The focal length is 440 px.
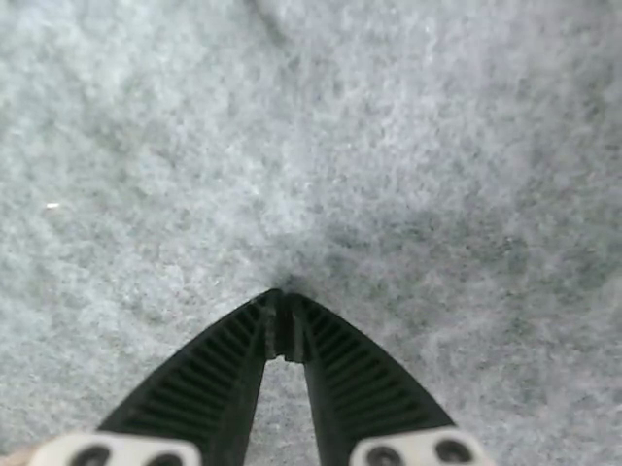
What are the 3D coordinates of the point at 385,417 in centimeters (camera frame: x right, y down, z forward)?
(1.5, 3.6, 8.3)

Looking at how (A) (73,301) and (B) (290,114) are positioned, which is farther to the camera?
(A) (73,301)

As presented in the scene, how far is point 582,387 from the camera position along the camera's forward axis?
13.3 cm

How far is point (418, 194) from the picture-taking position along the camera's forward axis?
0.363 ft

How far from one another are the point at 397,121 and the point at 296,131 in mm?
24

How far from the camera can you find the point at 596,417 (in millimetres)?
138

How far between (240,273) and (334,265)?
0.026m

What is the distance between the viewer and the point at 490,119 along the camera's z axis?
0.103m

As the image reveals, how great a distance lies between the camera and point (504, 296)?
0.397 ft

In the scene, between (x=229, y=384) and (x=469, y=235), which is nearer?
(x=229, y=384)

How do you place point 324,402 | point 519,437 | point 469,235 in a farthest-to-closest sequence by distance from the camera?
point 519,437, point 469,235, point 324,402

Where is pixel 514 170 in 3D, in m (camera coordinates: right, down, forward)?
(0.051, -0.014, 0.108)

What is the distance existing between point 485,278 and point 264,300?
2.34 inches

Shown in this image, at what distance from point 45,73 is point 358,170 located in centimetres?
7.6

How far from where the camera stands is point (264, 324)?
0.107 metres

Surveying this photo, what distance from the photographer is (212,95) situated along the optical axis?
10.2 cm

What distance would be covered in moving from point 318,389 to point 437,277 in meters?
0.047

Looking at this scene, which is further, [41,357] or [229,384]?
[41,357]

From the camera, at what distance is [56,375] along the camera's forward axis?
0.137 metres

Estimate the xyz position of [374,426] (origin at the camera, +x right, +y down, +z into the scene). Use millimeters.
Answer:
(13, 37, 82)

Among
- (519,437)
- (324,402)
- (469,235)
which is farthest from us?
(519,437)

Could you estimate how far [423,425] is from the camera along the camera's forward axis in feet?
0.266

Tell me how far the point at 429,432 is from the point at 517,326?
0.202 ft
